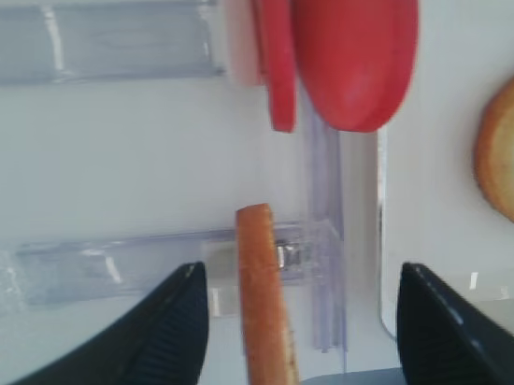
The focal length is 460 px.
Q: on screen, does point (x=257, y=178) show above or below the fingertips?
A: Point (x=257, y=178) appears above the fingertips in the picture.
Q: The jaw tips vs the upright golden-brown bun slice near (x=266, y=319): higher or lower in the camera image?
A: In the camera image, the jaw tips appear higher than the upright golden-brown bun slice near (x=266, y=319).
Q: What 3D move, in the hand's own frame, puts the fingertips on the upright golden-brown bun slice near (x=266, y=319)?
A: It's 1.2cm left, 3.3cm down and 2.6cm forward.
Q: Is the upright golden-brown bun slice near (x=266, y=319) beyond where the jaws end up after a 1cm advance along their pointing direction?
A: Yes.
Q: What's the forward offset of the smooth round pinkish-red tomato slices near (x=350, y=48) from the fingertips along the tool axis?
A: About 6.1cm along the axis.
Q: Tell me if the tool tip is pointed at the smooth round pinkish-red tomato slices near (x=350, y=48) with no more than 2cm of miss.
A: No.
